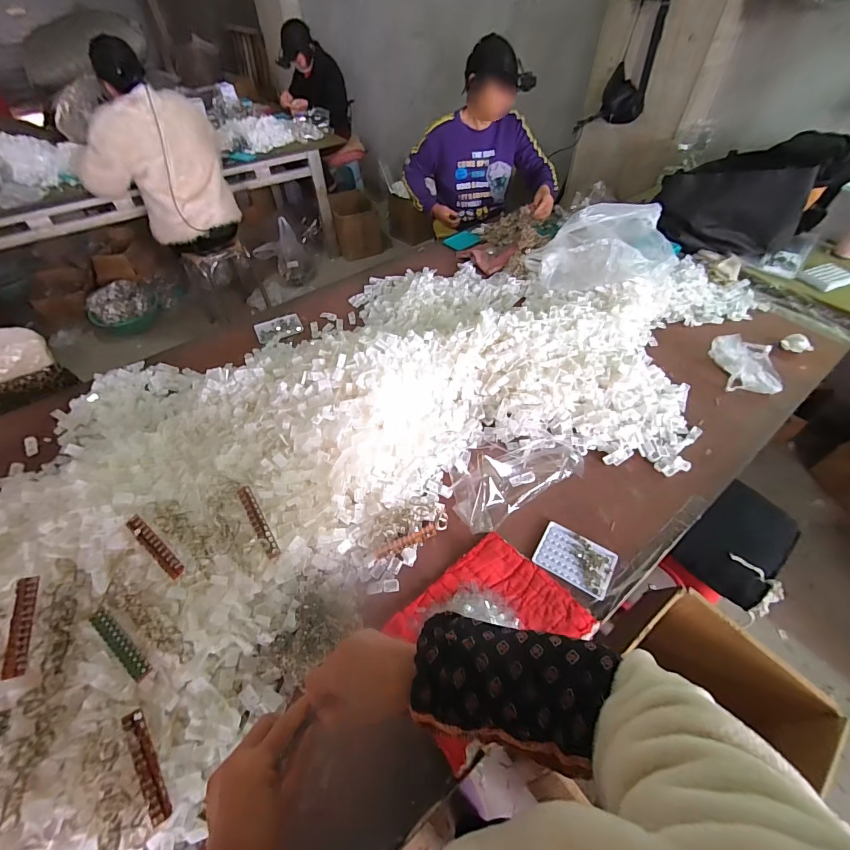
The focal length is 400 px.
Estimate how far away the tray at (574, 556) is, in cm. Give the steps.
Opposite edges: (538, 542), (611, 581)
Real size ≈ 15.0 cm
Apparent size = √((611 - 538)² + (581 - 542)²) = 83 px
Distance = focal length × real size / apparent size = 400 × 15.0 / 83 = 72.3 cm
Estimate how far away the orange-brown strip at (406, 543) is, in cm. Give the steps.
Opposite edges: (376, 558), (435, 527)
Real size ≈ 12.4 cm
Apparent size = √((435 - 376)² + (558 - 527)²) = 67 px
Distance = focal length × real size / apparent size = 400 × 12.4 / 67 = 74.0 cm
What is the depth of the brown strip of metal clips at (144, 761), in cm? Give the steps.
Opposite edges: (131, 712), (163, 822)
Real size ≈ 14.0 cm
Apparent size = √((163 - 131)² + (822 - 712)²) = 115 px
Distance = focal length × real size / apparent size = 400 × 14.0 / 115 = 48.7 cm
